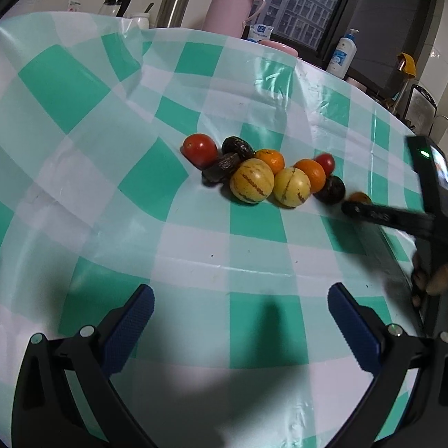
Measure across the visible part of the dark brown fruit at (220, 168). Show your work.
True size ≈ 2.2 cm
Endpoints: (215, 161), (228, 178)
Apparent size = √((228 - 215)² + (178 - 161)²) = 21 px
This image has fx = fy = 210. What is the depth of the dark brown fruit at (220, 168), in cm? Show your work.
Distance = focal length · true size / apparent size = 210 · 2.2 / 21 = 22.0 cm
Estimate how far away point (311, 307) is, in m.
0.158
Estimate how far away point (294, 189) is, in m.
0.220
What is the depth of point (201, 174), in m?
0.221
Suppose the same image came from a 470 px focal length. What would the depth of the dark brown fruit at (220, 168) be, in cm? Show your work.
Distance = focal length · true size / apparent size = 470 · 2.2 / 21 = 49.2 cm
